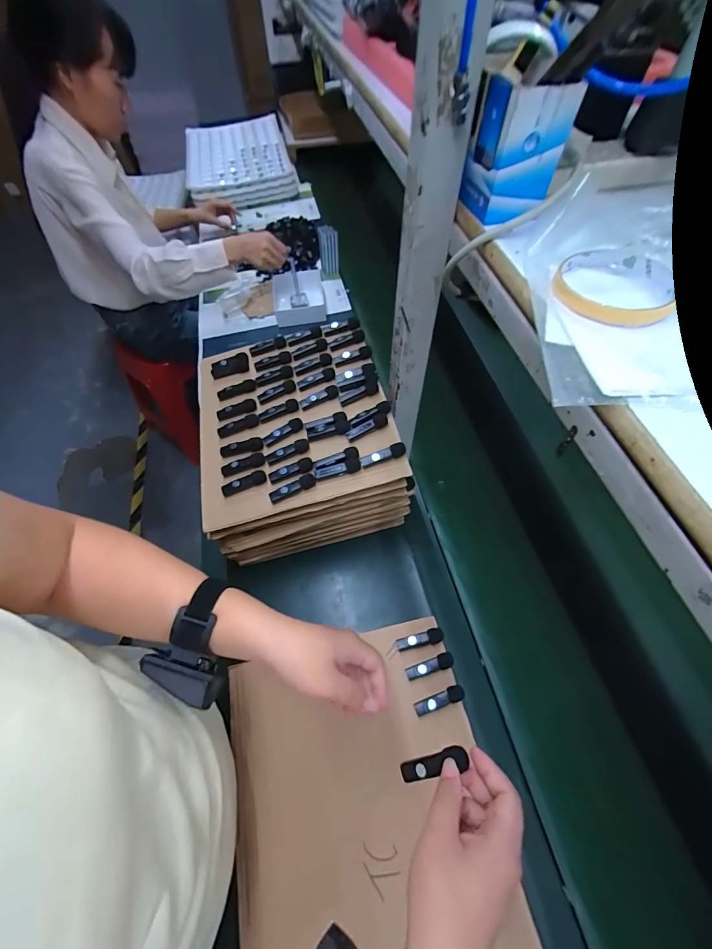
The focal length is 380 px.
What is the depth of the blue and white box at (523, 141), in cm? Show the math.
Edges: (518, 82), (486, 227)
True size across the view ≈ 12.4 cm
Apparent size = sqrt((518 - 486)^2 + (227 - 82)^2) = 148 px
Depth = focal length * true size / apparent size = 380 * 12.4 / 148 = 31.8 cm
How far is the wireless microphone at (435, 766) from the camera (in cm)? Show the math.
Edges: (400, 770), (468, 757)
True size across the view ≈ 6.1 cm
Apparent size = sqrt((468 - 400)^2 + (770 - 757)^2) = 69 px
Depth = focal length * true size / apparent size = 380 * 6.1 / 69 = 33.6 cm
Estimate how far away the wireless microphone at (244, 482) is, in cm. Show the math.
Edges: (221, 491), (266, 475)
True size across the view ≈ 6.8 cm
Apparent size = sqrt((266 - 221)^2 + (491 - 475)^2) = 48 px
Depth = focal length * true size / apparent size = 380 * 6.8 / 48 = 53.8 cm
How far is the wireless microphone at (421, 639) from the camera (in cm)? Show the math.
Edges: (394, 648), (443, 633)
True size across the view ≈ 7.1 cm
Apparent size = sqrt((443 - 394)^2 + (648 - 633)^2) = 51 px
Depth = focal length * true size / apparent size = 380 * 7.1 / 51 = 52.9 cm
